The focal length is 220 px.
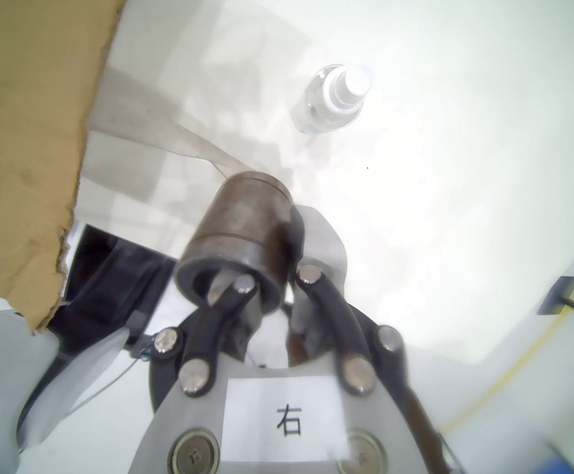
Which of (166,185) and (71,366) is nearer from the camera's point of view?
(166,185)

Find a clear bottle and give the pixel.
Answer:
(334,99)

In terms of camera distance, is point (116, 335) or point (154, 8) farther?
point (116, 335)

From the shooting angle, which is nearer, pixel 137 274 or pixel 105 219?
pixel 105 219

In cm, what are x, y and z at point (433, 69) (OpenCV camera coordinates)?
(15.2, -17.3, 21.1)

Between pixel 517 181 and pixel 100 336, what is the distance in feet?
3.293

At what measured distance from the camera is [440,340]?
37.4 cm

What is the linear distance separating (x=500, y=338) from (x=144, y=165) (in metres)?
0.630

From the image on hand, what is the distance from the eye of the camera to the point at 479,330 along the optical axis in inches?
14.62

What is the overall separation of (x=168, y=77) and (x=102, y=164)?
12.1cm

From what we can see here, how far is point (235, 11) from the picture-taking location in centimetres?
18.2

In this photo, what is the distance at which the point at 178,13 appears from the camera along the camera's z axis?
0.589 feet

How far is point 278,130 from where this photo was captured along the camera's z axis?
8.95 inches

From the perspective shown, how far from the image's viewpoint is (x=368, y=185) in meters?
0.258

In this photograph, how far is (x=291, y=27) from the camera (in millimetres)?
191

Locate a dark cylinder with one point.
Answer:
[242,224]

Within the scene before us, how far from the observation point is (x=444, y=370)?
0.411m

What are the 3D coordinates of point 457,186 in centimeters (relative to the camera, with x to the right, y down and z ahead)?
(21.1, -6.1, 26.5)

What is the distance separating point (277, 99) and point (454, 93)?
0.193 metres
